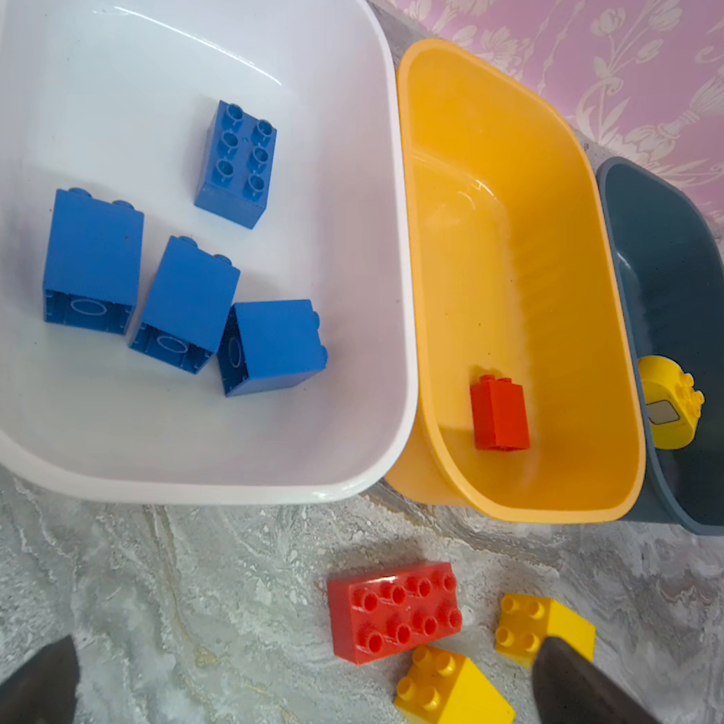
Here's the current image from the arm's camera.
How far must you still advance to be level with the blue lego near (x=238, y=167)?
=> ~192 millimetres
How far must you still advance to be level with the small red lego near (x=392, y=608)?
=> ~94 millimetres
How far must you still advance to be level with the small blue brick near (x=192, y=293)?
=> ~127 millimetres
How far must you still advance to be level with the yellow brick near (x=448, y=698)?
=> ~69 millimetres
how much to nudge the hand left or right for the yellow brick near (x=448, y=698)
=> Right by 65 millimetres
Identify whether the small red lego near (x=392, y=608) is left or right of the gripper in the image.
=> Right
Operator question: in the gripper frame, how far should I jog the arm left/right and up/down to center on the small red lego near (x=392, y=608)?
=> Right by 43 millimetres, then down by 95 millimetres
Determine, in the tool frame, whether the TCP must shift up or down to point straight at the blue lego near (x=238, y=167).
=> Up
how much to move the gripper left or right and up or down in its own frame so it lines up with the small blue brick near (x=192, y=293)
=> Left by 43 millimetres, then up by 36 millimetres
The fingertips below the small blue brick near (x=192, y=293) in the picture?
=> Yes
